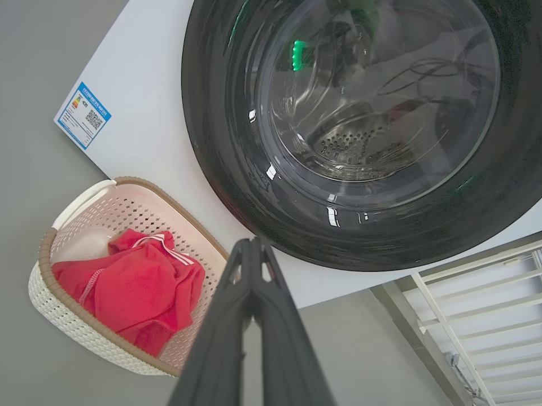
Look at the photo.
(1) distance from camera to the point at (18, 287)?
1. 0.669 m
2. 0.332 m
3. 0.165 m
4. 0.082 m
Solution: 2.
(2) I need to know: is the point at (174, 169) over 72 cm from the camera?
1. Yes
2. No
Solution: 2.
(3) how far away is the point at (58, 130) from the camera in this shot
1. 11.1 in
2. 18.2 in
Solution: 2.
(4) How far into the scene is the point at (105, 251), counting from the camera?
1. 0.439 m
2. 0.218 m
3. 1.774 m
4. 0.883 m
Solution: 1.
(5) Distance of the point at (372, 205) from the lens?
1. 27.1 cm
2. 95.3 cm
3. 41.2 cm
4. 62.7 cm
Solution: 3.
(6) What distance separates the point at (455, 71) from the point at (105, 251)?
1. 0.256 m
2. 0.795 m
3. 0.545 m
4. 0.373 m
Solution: 3.
